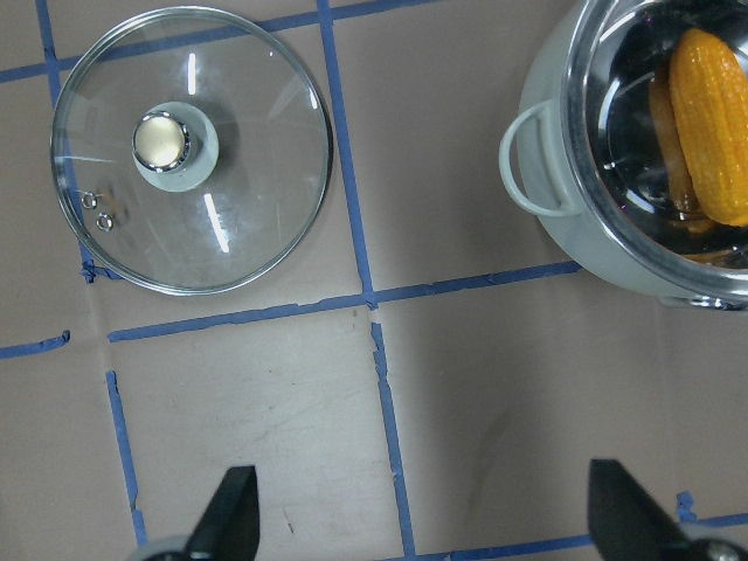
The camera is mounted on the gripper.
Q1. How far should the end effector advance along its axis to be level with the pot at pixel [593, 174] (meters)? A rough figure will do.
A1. About 0.17 m along the axis.

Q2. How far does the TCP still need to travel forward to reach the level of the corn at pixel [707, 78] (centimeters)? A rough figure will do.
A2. I'd say 21 cm.

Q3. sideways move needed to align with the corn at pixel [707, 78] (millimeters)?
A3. 205 mm to the right or so.

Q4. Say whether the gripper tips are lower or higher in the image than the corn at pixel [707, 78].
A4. The gripper tips are lower in the image.

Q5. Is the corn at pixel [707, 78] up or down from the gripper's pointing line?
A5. Shift up.

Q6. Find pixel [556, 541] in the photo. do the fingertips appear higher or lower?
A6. In the photo, the fingertips appear higher than pixel [556, 541].

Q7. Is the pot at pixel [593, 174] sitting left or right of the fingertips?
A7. The answer is right.

